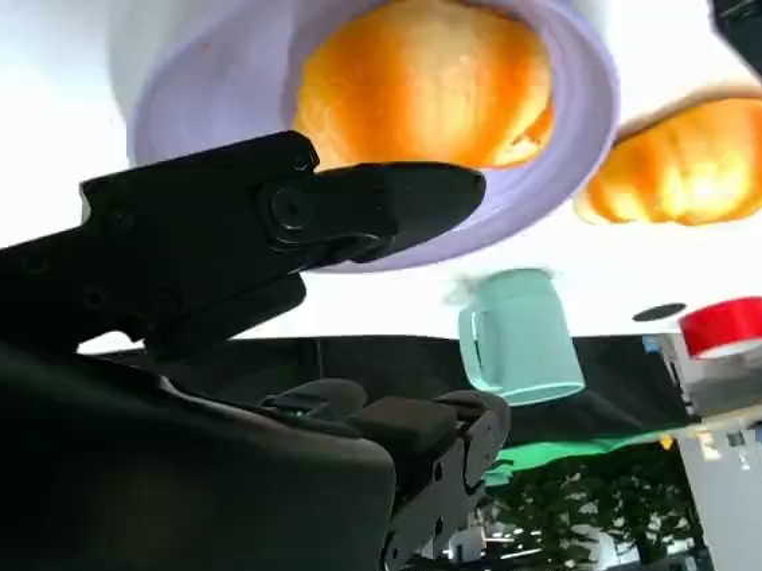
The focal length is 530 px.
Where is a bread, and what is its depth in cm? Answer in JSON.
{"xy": [426, 81], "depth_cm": 16.0}
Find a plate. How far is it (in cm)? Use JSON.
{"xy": [567, 147], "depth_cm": 24.1}
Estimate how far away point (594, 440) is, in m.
0.942
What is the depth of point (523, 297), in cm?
40.4
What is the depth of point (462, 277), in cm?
41.1
